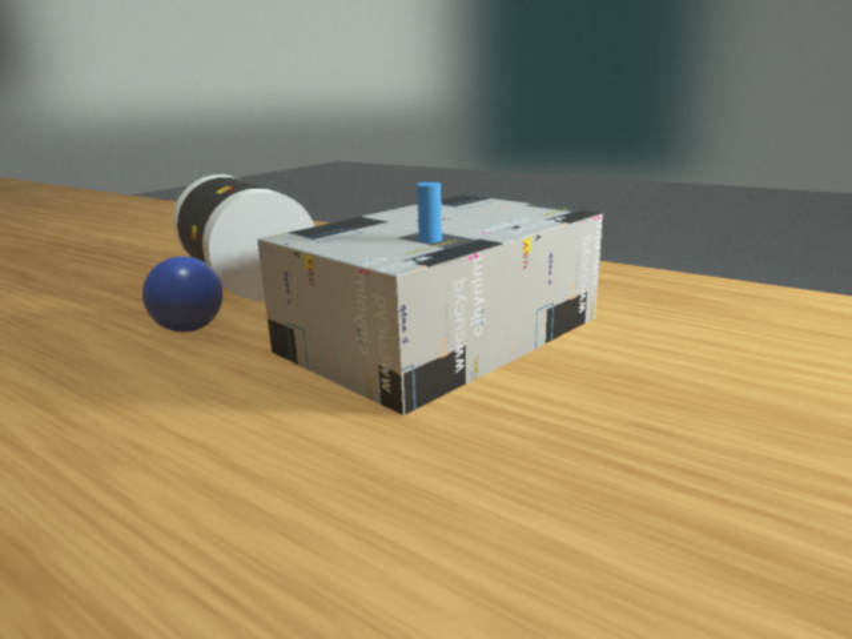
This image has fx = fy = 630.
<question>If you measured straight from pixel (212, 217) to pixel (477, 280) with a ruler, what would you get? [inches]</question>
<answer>7.6 in</answer>
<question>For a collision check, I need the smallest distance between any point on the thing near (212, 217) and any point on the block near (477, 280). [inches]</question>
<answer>2.6 in</answer>
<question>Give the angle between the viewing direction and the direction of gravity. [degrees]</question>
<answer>69 degrees</answer>
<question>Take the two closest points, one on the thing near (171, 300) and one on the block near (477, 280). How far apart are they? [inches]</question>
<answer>1.8 in</answer>
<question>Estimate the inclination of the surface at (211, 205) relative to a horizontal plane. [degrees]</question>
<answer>42 degrees</answer>
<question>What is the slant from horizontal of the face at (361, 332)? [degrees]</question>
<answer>90 degrees</answer>
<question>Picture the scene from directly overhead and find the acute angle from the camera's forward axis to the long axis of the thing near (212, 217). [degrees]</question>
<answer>31 degrees</answer>
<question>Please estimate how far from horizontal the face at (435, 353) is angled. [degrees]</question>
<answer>90 degrees</answer>
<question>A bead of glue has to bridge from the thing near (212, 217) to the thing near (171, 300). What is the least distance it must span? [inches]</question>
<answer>0.4 in</answer>
